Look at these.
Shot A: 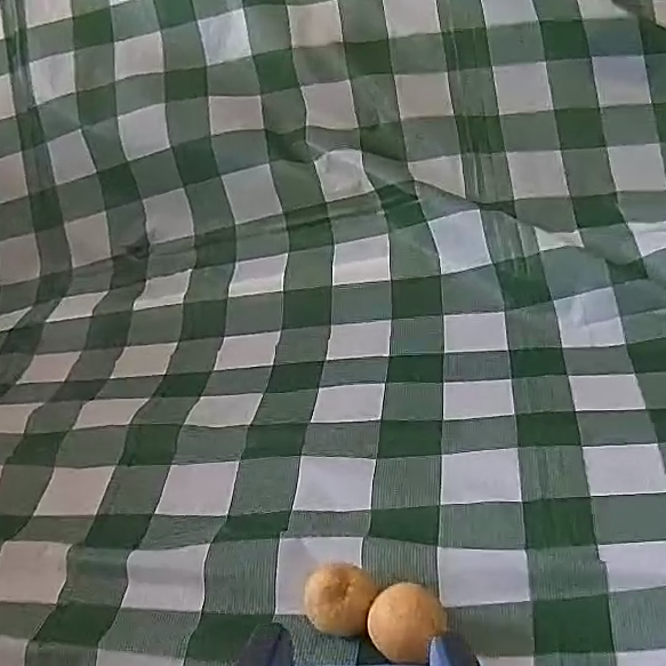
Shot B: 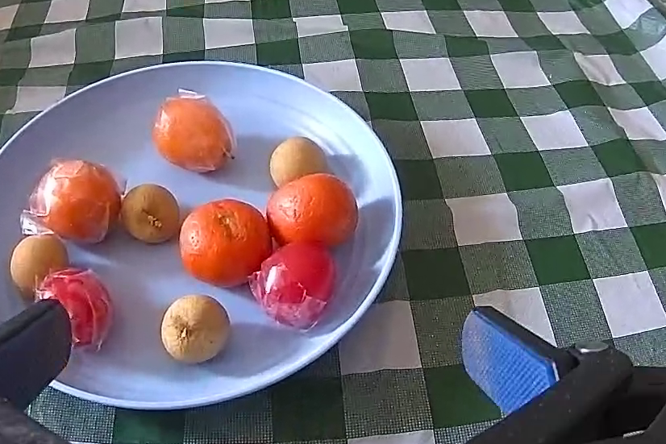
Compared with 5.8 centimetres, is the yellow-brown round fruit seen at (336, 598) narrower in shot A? Yes
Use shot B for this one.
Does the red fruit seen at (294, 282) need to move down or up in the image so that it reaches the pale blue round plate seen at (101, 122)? up
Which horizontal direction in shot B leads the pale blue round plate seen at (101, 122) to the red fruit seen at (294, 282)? right
